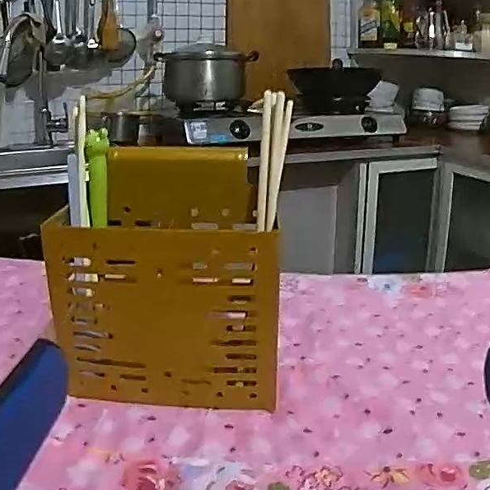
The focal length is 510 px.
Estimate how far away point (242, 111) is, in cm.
147.4
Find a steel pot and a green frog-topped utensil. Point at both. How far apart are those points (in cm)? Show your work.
Steel pot: pixel (204, 72), depth ≈ 137.7 cm
Green frog-topped utensil: pixel (97, 178), depth ≈ 35.3 cm
Difference in the image plane ≈ 32.5 cm
Depth difference = 137.7 - 35.3 = 102.4 cm
Total distance = √(difference in the image plane² + depth difference²) = √(32.5² + 102.4²) = 107.4 cm
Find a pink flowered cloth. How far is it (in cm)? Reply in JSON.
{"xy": [396, 375], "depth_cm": 36.2}
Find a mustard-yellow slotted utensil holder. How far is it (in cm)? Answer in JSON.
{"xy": [167, 310], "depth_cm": 30.8}
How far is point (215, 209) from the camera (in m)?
0.37
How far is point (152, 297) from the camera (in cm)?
30.5
